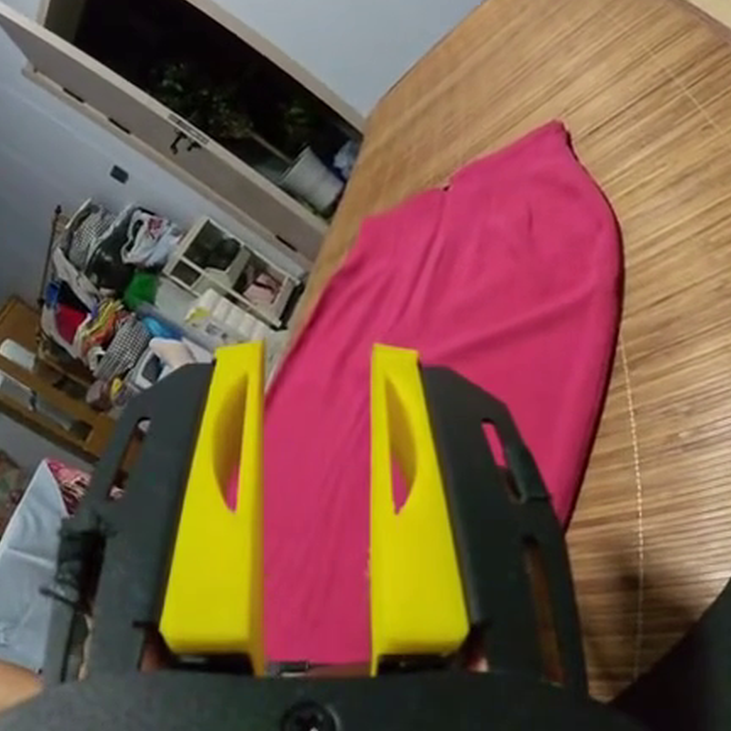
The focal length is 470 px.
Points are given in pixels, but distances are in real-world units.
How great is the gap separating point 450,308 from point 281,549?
1.264ft

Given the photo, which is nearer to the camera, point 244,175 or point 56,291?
point 244,175

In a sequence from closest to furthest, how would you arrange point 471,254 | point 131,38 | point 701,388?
point 701,388 → point 471,254 → point 131,38

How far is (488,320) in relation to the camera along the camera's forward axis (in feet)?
1.734

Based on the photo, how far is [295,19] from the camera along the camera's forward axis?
2091 mm

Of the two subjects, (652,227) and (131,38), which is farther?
(131,38)

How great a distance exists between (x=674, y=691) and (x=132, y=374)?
3447mm

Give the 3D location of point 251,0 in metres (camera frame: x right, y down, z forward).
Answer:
(-0.553, -1.954, 2.038)

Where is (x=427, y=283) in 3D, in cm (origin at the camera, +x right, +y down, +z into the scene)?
(9.0, -11.8, 67.1)

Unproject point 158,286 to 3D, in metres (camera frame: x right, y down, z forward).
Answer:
(-1.534, -0.598, 3.269)

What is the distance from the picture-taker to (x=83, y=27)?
2.619m

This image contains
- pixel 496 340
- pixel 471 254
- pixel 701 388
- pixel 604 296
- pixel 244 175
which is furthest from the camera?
pixel 244 175

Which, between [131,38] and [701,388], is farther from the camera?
[131,38]

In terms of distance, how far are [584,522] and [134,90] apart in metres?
2.644

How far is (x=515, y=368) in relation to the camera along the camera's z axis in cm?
45.7

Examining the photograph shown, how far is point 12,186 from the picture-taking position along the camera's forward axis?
3.498 meters

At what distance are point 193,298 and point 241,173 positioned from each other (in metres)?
1.335

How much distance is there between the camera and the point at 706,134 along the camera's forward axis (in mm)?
388

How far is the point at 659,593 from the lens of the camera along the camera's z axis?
0.255 metres

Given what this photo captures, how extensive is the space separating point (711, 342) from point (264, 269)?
11.245 ft

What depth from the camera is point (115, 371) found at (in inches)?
124.25

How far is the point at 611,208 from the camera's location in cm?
45.6

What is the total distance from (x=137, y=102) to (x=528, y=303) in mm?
2453
